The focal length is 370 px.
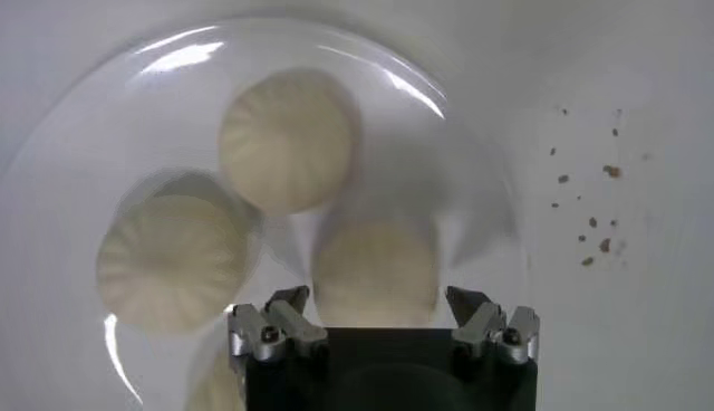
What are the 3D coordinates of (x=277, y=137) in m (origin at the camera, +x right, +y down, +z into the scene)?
(-0.047, -0.040, 0.208)

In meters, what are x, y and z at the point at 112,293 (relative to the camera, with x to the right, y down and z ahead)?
(-0.130, 0.043, 0.191)

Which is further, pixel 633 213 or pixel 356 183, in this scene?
pixel 633 213

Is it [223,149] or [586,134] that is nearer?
[223,149]

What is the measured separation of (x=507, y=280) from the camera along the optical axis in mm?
249

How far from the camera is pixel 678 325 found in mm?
278

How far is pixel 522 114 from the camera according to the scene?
0.265 meters

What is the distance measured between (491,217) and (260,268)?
15.5 cm

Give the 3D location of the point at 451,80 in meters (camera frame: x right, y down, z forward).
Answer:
(0.063, -0.090, 0.258)

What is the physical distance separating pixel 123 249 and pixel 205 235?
0.041 metres

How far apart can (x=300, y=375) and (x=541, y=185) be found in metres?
0.215

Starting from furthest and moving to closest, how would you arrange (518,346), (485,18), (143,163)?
1. (485,18)
2. (143,163)
3. (518,346)

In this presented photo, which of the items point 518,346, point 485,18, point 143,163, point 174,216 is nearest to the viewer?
point 518,346

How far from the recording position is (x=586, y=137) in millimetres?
270

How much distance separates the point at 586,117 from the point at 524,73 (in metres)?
0.057

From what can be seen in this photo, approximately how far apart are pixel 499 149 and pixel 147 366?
0.900ft

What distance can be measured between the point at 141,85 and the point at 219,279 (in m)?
0.124

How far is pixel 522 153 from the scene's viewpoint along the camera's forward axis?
0.265 meters

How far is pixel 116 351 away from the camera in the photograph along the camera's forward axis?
9.00 inches

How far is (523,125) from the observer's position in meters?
0.265

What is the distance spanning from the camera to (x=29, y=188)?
0.207 metres

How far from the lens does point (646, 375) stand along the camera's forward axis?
27.4 centimetres

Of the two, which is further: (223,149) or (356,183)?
(356,183)
